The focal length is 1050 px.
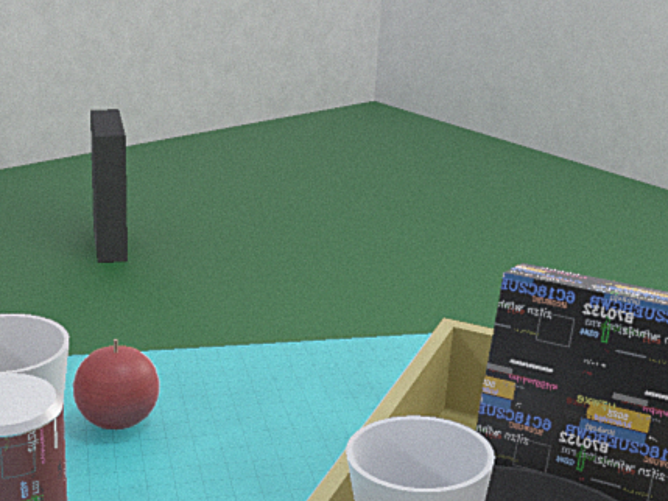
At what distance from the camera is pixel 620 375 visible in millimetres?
649

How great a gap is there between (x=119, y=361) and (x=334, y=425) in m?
0.174

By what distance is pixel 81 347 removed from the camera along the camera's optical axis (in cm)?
276.2

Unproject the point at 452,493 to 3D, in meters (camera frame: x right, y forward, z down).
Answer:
(0.059, 0.535, 0.122)

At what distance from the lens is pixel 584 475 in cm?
66.1

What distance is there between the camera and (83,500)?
0.711 m

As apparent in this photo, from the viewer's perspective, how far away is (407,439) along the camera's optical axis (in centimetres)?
60.4

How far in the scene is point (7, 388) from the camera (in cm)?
60.4

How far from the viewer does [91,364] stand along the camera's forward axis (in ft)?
2.535

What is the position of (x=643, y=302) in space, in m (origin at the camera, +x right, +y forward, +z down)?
(0.184, 0.641, 0.031)

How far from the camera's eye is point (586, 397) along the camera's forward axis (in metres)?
0.657

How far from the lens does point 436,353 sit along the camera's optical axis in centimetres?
78.8

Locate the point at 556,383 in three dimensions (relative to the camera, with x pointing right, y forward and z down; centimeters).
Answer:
(13.7, 66.3, 8.2)
